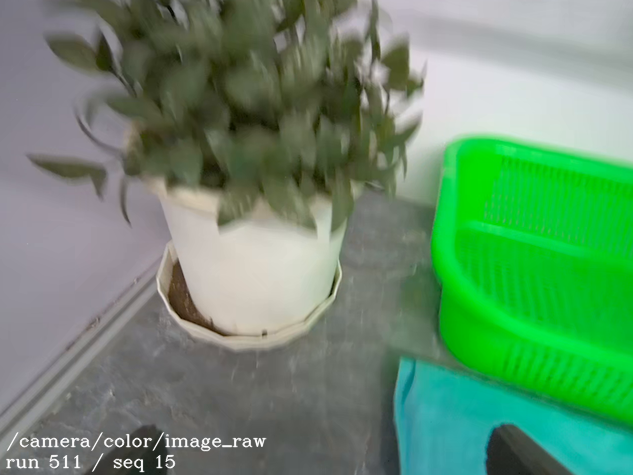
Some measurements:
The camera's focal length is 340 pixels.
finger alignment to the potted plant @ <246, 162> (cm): left: 2.9, then up: 5.5
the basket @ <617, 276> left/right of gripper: right
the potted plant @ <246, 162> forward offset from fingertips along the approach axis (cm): 7.7
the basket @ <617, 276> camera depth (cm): 37.4
